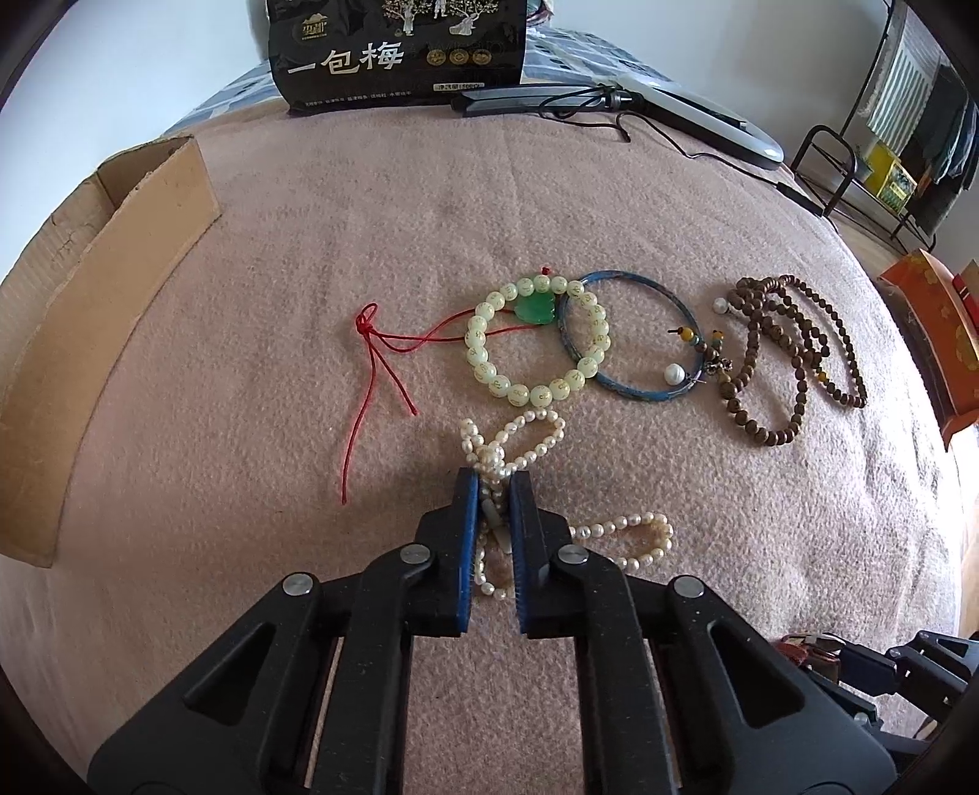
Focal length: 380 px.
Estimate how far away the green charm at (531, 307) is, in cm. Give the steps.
Physical span ≈ 1.8 cm
Edges: (514, 307), (555, 307)
Span in pixels = 555 - 514 = 41 px
Depth = focal length · physical span / span in pixels = 380 · 1.8 / 41 = 16.7 cm
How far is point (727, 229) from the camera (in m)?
0.217
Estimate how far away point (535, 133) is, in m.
0.257
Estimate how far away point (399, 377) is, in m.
0.138
